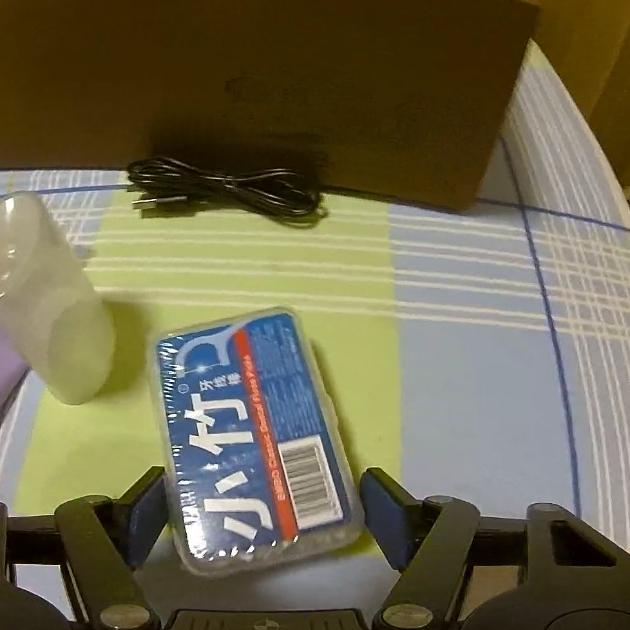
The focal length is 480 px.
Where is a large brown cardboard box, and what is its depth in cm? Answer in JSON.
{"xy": [357, 51], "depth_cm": 15.6}
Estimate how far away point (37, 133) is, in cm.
22.7
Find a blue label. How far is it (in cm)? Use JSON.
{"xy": [257, 469], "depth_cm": 12.6}
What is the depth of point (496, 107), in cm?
16.1
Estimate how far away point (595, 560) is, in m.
0.065
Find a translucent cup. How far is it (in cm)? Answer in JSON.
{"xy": [21, 269], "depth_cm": 13.3}
